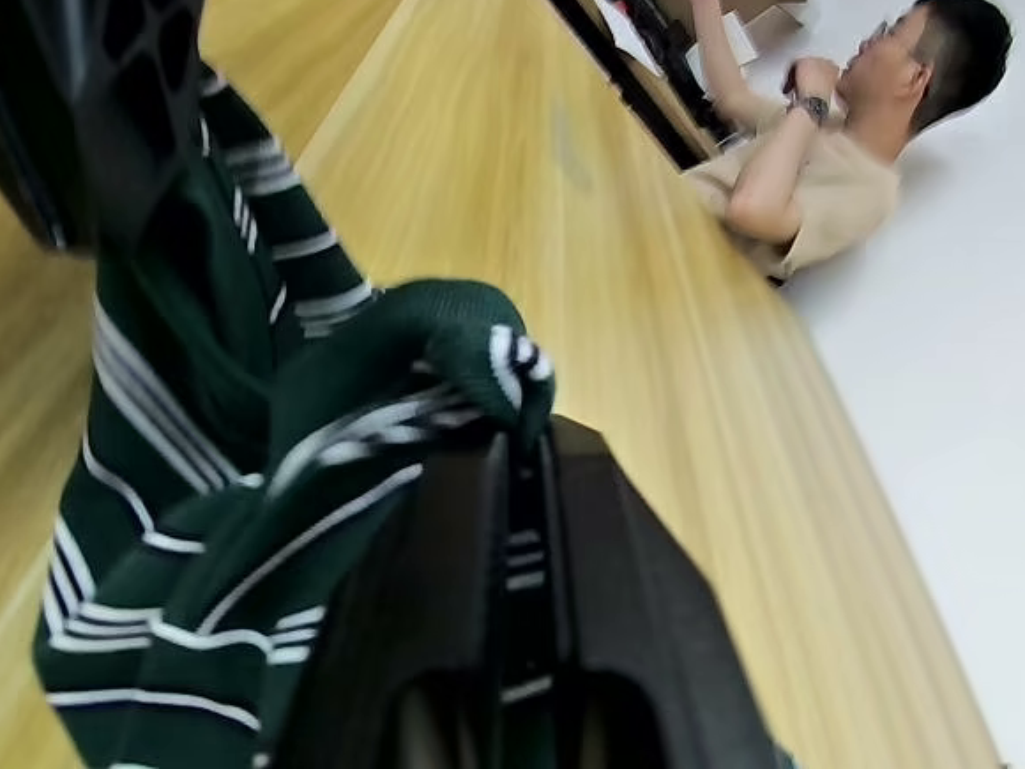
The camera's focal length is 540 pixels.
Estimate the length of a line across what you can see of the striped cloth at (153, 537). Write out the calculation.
Actual size ≈ 13.1 cm
Edge pixels: (43, 681), (358, 272)
Apparent size = √((358 − 43)² + (681 − 272)²) = 516 px
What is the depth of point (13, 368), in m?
0.122
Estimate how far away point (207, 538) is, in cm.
10.9
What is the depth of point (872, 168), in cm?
86.4
